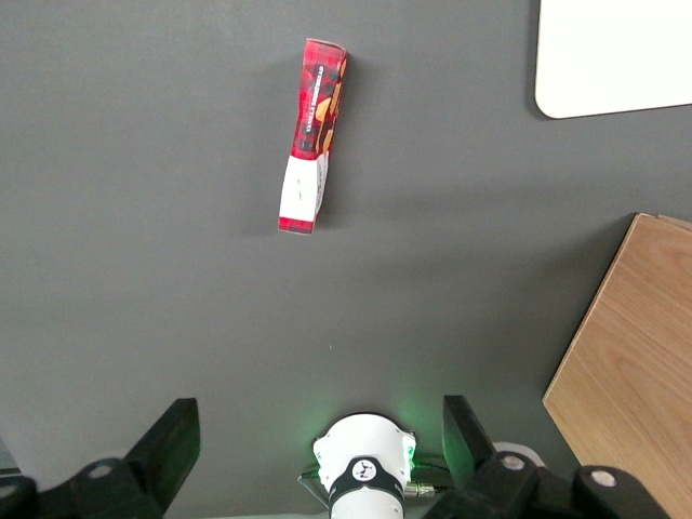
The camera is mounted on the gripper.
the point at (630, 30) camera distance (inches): 20
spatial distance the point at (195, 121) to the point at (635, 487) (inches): 23
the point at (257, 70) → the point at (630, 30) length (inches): 18
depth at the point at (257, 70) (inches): 21
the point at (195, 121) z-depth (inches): 22
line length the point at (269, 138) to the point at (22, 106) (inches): 13
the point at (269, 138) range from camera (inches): 22
